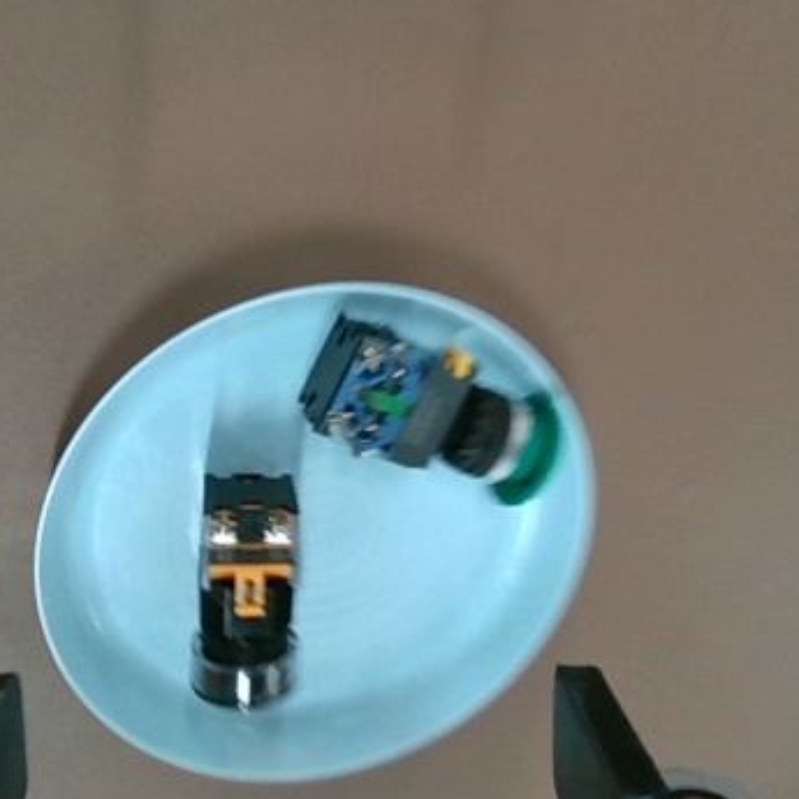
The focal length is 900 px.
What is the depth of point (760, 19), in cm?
28.8
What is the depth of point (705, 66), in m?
0.29
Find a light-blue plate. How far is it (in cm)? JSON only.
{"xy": [431, 591], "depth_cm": 33.4}
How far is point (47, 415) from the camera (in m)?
0.28
